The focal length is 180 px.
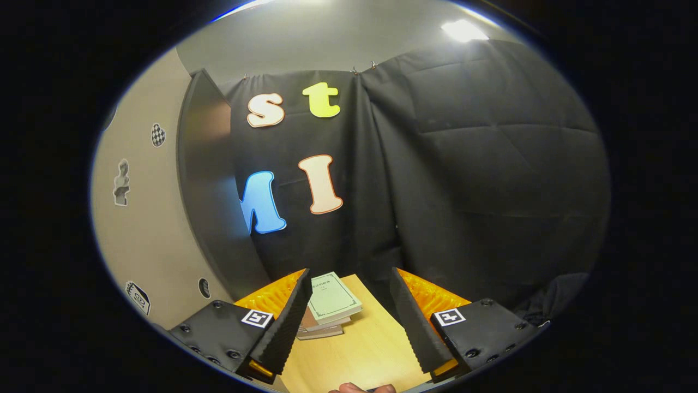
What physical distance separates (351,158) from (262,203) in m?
0.348

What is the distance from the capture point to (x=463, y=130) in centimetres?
33.3

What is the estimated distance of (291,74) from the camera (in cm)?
49.3

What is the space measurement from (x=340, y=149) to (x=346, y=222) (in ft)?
0.963

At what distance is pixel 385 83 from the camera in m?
0.480

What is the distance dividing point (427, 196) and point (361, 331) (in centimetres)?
45.2

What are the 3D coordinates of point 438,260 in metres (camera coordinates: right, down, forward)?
(0.277, 0.211, 0.465)

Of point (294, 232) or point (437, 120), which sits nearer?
point (437, 120)

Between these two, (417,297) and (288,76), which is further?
(288,76)

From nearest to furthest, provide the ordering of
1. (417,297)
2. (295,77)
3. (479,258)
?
1. (417,297)
2. (479,258)
3. (295,77)

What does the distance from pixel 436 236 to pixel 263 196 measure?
1.789 ft

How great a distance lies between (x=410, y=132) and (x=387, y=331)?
24.19 inches

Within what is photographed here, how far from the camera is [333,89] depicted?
0.560 meters

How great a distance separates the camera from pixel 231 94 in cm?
39.8

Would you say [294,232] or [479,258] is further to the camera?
[294,232]

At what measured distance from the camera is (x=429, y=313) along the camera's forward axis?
0.070m

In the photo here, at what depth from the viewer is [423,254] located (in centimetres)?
50.6

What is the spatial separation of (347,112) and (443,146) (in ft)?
1.268

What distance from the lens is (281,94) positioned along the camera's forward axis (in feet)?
1.611

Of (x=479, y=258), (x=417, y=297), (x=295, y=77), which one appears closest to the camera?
(x=417, y=297)

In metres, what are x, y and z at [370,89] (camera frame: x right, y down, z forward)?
(0.080, -0.487, 0.548)

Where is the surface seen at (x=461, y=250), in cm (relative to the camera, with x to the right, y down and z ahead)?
(31.8, 16.3, 40.4)

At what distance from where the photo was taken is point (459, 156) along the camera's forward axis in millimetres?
364
